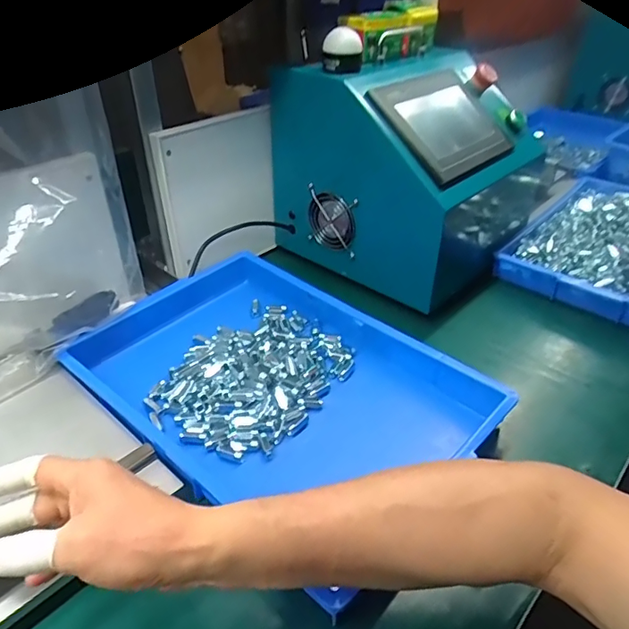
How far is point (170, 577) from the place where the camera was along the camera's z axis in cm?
30.6

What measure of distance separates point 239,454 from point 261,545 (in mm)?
200

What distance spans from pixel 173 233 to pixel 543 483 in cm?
54.5

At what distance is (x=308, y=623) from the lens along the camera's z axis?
392mm

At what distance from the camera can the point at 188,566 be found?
1.004 feet

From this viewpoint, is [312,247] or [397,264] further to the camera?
[312,247]

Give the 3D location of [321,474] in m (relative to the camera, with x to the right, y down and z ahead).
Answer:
(0.007, 0.160, 0.517)

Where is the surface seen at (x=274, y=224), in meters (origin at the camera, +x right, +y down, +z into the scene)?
(-0.063, -0.143, 0.823)

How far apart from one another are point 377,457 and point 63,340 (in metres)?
0.371

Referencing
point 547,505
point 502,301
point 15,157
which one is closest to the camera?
point 547,505

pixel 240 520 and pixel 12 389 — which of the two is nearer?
pixel 240 520

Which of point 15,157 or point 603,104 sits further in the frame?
point 603,104

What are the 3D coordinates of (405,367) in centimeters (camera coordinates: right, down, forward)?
(10.5, 6.2, 60.0)

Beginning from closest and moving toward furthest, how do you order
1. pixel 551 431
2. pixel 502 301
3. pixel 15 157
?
1. pixel 15 157
2. pixel 551 431
3. pixel 502 301

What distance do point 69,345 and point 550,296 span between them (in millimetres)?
640

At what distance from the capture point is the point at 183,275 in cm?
72.8

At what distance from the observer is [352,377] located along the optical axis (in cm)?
60.0

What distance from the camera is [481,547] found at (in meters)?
0.311

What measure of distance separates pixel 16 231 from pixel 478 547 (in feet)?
1.609

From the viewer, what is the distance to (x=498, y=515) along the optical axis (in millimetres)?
306

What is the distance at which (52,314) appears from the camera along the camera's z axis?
623 mm

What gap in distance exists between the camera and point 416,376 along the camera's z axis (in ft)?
1.943

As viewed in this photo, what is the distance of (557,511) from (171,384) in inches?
16.09
